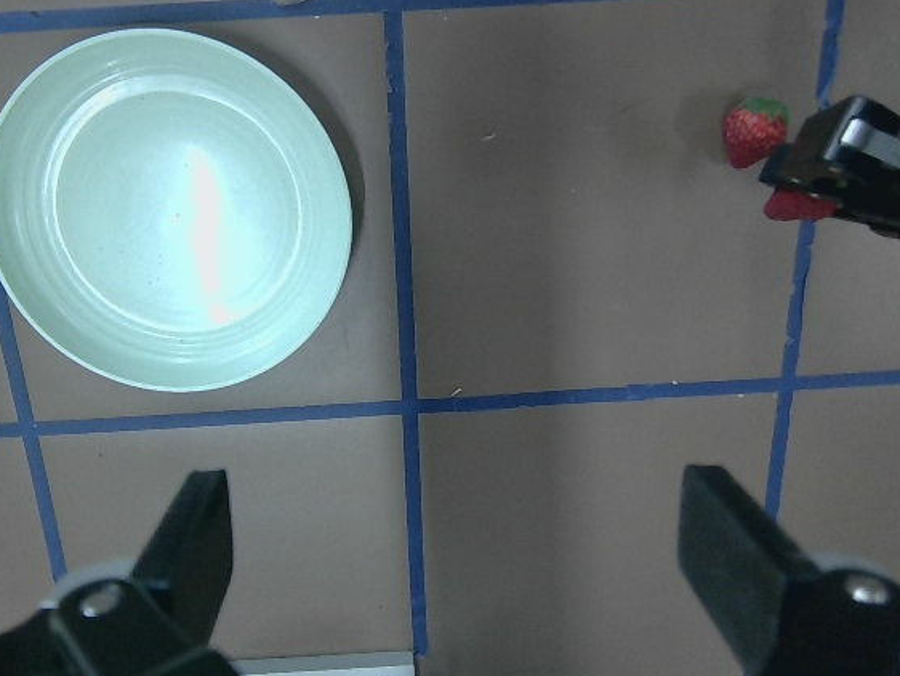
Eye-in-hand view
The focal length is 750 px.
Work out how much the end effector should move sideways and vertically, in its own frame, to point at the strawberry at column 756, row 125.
17.0 centimetres right / 8.0 centimetres up
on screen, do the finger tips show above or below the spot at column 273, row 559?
above
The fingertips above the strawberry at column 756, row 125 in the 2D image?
no
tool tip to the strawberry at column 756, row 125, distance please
32.1 centimetres
